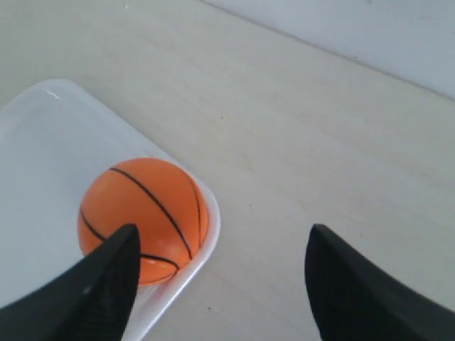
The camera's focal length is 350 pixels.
**Sighting down the gripper, is the orange ball at column 146, row 192 within 14mm of that line?**
No.

**does the tool need to go right to center on the white tray at column 60, row 138**
No.

**How far ahead of your fingertips is the white tray at column 60, row 138, counting only the way the gripper faces?**
About 140mm.

**How far ahead of the fingertips is the orange ball at column 146, row 192, measured along the gripper's pointing direction?**
32mm from the fingertips.

